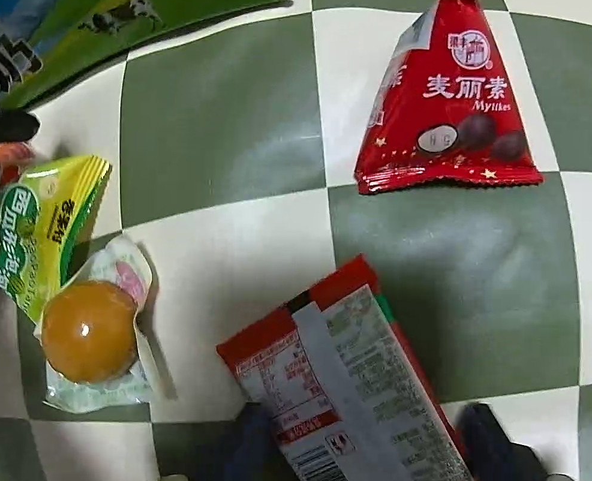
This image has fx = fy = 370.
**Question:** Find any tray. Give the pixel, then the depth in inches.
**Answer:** No tray in view.

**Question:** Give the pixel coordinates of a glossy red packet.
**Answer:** 363,447

